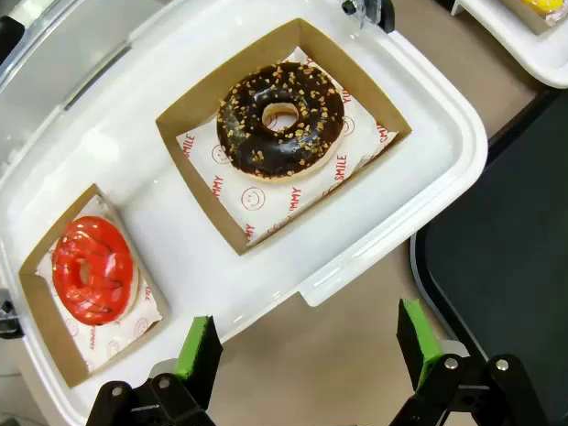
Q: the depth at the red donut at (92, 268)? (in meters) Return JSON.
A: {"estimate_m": 0.229}
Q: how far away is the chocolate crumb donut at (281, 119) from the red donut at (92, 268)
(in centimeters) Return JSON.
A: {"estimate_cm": 18.7}
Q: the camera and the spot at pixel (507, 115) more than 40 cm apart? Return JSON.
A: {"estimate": false}
